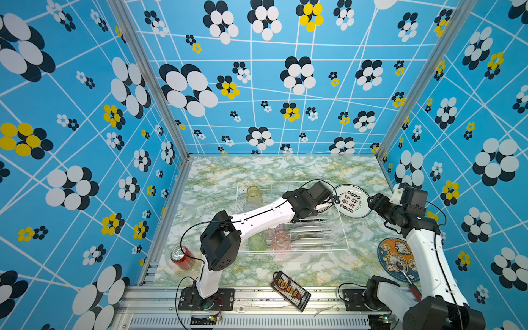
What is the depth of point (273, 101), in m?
1.005
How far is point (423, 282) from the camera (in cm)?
44.8
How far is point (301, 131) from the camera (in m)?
1.152
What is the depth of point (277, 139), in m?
1.190
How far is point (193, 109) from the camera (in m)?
1.026
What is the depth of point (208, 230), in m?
0.507
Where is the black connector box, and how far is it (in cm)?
(289, 289), 75.4 cm
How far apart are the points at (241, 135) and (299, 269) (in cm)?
75.8
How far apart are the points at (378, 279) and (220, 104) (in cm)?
98.1
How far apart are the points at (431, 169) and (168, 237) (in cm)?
118.8
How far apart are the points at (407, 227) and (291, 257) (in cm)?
46.1
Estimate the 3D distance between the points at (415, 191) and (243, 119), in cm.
82.7
